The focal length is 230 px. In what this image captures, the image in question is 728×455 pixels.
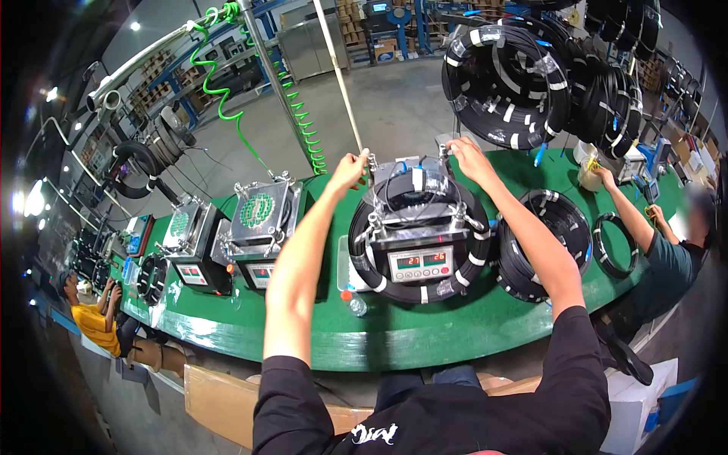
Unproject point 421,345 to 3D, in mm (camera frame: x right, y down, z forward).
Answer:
(115, 362, 554)

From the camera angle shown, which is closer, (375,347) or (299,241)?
(299,241)

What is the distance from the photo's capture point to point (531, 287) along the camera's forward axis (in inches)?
18.61

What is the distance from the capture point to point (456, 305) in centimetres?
59.4

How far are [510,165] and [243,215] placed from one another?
940 millimetres

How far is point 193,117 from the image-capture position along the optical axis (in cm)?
446.9

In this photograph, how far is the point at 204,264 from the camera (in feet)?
1.969

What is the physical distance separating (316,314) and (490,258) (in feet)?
1.794

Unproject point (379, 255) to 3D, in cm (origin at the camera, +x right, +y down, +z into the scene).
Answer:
(-0.1, 10.1, 54.3)

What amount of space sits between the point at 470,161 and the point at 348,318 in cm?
53.5

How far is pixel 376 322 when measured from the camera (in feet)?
2.014

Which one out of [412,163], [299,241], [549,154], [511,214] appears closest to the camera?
[299,241]

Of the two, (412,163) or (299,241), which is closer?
(299,241)

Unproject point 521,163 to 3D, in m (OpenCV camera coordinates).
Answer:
(0.572, -0.194, 0.797)

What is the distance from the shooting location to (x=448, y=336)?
21.80 inches

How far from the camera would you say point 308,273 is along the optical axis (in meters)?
0.340

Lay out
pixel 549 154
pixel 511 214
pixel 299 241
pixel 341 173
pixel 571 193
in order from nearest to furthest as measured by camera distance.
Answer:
pixel 299 241
pixel 511 214
pixel 341 173
pixel 571 193
pixel 549 154

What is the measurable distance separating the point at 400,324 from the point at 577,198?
32.97 inches

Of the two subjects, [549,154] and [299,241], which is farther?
[549,154]

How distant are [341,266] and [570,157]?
1.121m

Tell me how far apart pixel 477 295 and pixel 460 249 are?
0.169 metres

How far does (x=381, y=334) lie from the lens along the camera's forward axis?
59.0 centimetres

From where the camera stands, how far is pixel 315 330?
617 mm
